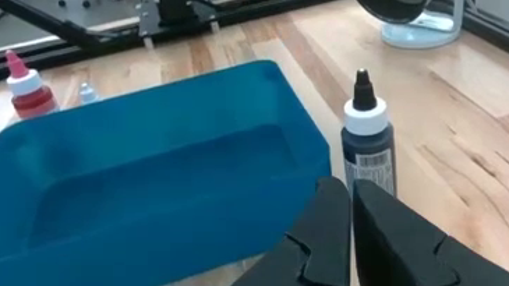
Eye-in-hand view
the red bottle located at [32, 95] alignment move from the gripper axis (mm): left by 267, down by 74
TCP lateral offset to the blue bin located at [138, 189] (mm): left by 161
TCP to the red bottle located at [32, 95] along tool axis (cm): 30.6
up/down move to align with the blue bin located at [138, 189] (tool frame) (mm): down by 149
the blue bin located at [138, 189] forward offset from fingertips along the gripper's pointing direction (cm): 26.3
